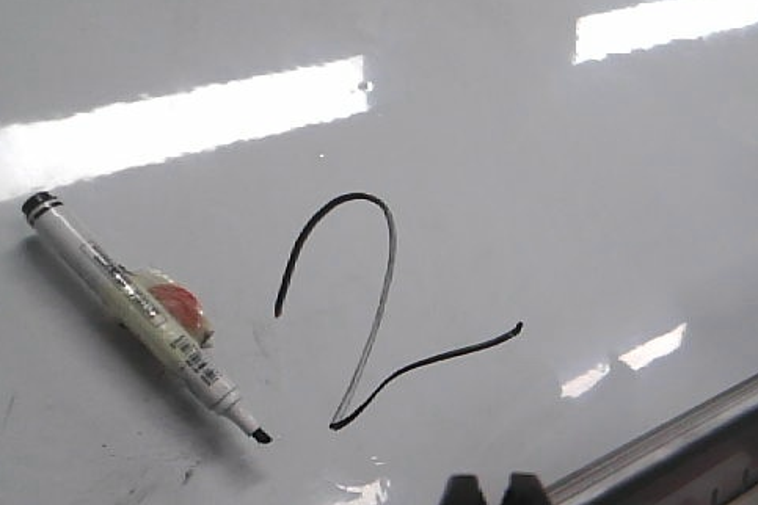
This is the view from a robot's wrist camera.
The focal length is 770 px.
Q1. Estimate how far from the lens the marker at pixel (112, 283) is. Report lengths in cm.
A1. 32 cm

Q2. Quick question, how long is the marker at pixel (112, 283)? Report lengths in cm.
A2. 14 cm

